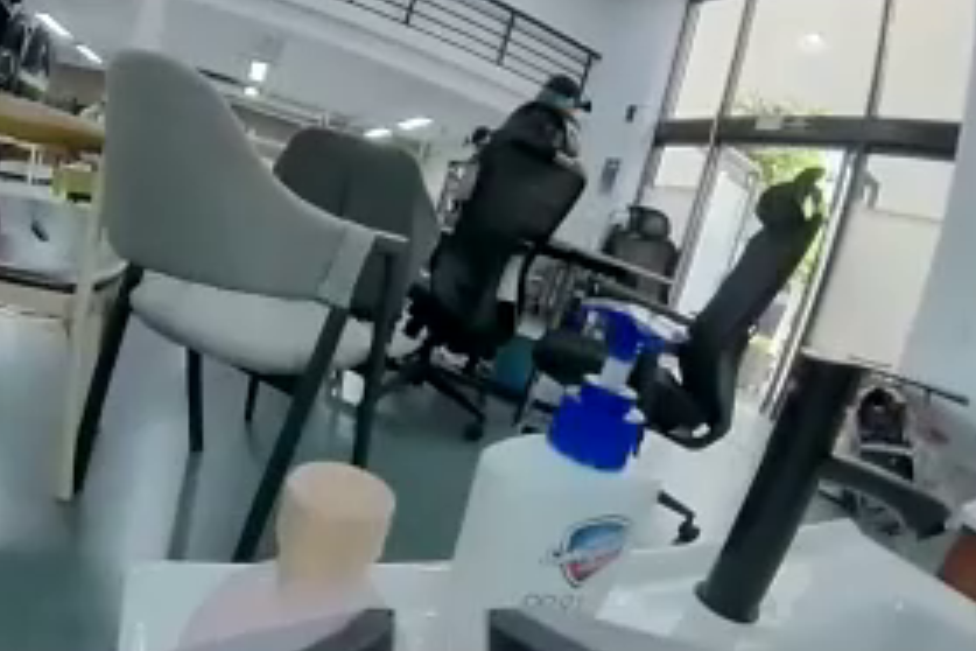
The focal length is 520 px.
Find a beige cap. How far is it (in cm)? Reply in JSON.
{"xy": [337, 512], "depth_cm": 13.4}
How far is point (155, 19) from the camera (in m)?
4.734
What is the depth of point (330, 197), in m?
1.201
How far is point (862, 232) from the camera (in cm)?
380.8
